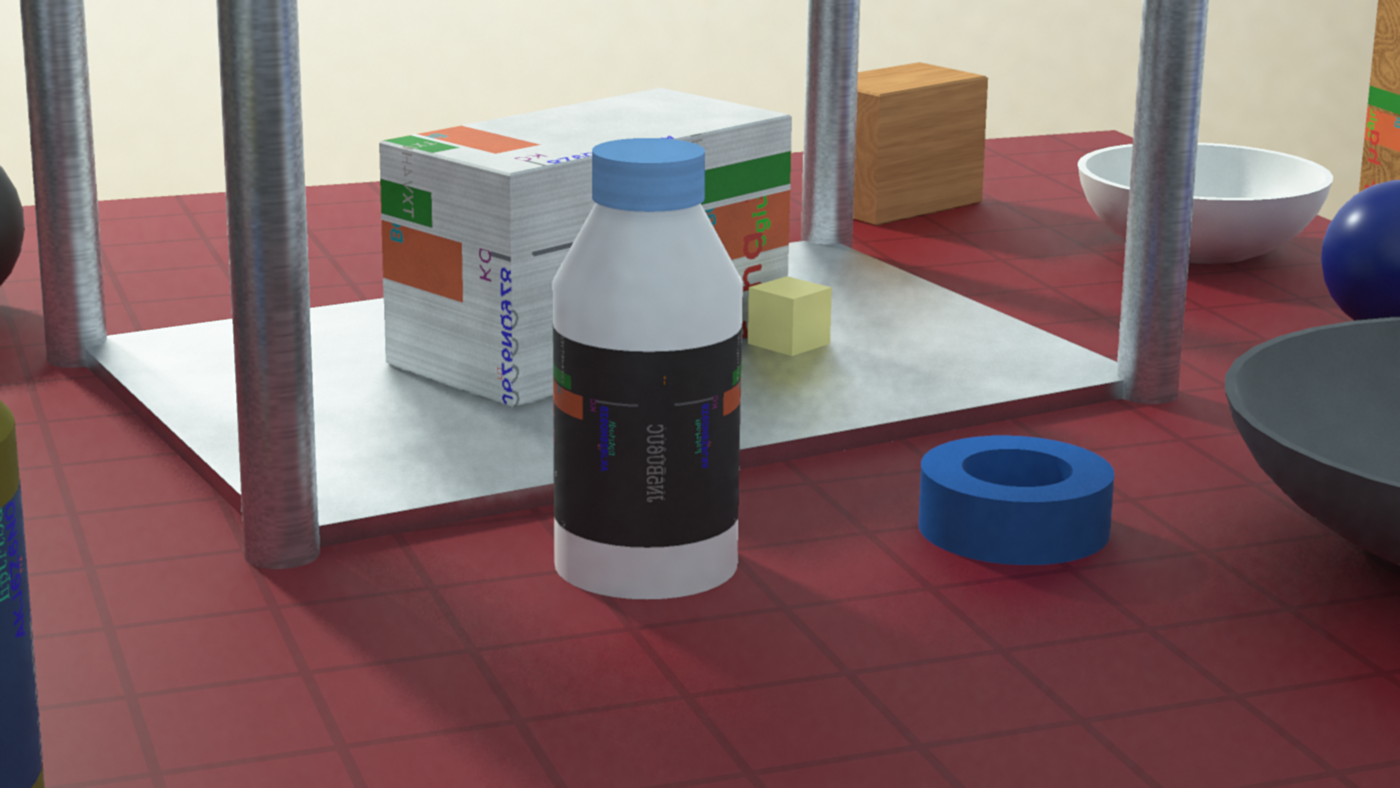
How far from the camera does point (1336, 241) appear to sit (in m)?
0.887

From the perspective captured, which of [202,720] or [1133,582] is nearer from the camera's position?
[202,720]

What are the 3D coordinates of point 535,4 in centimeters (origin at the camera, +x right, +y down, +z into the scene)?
(-21.6, -51.2, 321.0)

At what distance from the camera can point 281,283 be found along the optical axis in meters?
0.652

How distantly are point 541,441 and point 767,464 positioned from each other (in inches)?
2.79

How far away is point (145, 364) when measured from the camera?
32.59 inches

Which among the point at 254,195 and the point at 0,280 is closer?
the point at 254,195

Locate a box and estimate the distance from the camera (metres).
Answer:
(526, 210), 0.772 metres

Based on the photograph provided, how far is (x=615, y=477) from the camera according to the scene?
649mm

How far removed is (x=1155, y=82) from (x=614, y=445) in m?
0.250

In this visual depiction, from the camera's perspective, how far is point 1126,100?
3267 mm

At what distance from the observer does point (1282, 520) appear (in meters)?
0.721

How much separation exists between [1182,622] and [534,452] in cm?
21.0

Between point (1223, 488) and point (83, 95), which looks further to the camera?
point (83, 95)

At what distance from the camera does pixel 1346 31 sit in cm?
324.3

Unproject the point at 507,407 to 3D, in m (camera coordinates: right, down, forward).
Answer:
(-0.062, 0.004, 0.790)

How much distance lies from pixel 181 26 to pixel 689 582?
8.828 ft

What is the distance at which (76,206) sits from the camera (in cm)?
82.8

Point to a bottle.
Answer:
(647,382)
